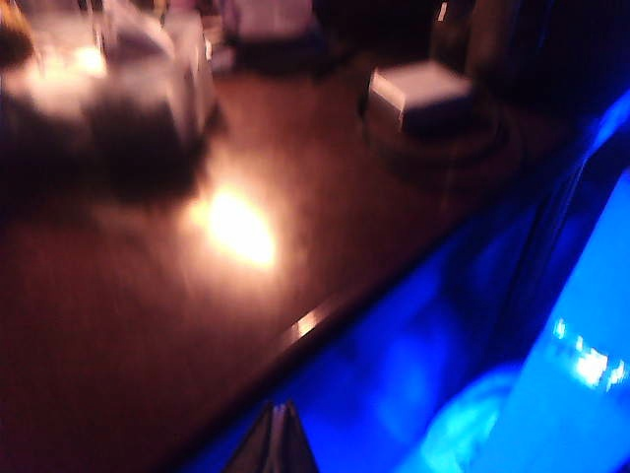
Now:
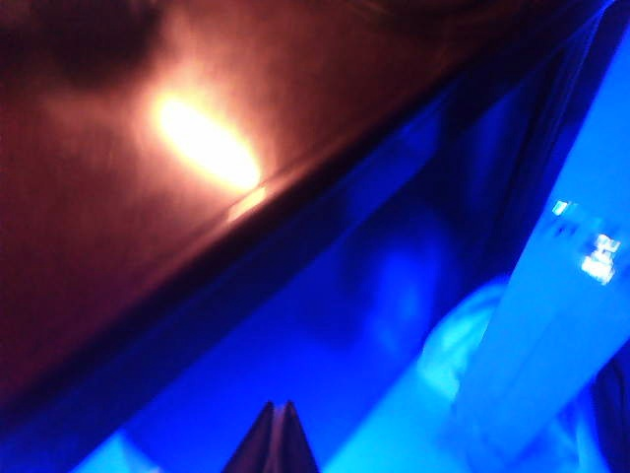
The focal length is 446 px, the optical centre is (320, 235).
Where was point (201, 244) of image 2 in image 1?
[240, 388]
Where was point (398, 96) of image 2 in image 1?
[409, 244]
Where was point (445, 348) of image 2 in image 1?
[450, 436]
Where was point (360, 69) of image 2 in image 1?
[377, 214]
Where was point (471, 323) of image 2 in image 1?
[476, 413]
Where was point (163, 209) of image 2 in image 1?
[208, 350]
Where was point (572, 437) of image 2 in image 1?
out of view
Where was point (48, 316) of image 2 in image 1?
[112, 454]
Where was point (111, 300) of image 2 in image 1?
[164, 441]
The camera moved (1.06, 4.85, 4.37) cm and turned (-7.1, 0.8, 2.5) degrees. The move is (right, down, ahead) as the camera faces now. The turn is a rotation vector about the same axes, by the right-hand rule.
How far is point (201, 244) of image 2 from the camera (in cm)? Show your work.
Match in image 1: (240, 388)
Lens distortion: small
Without the rotation = (240, 388) rotated by (7.1, -0.8, -2.5) degrees = (242, 332)
Shift in y = 332 - 244 = 88 px
Pixels from centre = 332 - 235 = 97 px
Depth = (focal length * move down - pixels from centre * move ahead) / shift = (446 * 4.85 - 97 * 4.37) / 88 = (2163.1 - 423.89) / 88 = 1739.21 / 88 = 19.8 cm
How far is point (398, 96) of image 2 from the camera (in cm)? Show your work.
Match in image 1: (409, 244)
Lens distortion: small
Without the rotation = (409, 244) rotated by (7.1, -0.8, -2.5) degrees = (402, 185)
Shift in y = 185 - 96 = 89 px
Pixels from centre = 185 - 235 = -50 px
Depth = (focal length * move down - pixels from centre * move ahead) / shift = (446 * 4.85 - (-50) * 4.37) / 89 = (2163.1 - (-218.5)) / 89 = 2381.6 / 89 = 26.8 cm
